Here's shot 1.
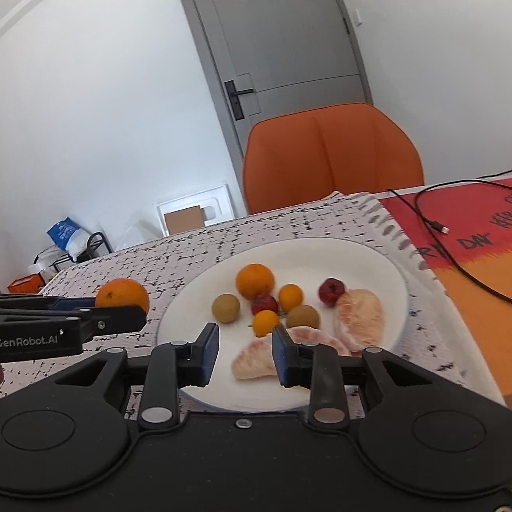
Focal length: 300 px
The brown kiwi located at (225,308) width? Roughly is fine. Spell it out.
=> twenty-seven millimetres
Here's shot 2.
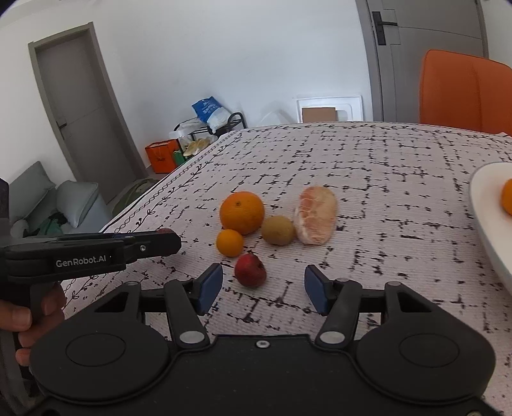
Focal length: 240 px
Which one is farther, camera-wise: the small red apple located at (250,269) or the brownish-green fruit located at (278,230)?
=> the brownish-green fruit
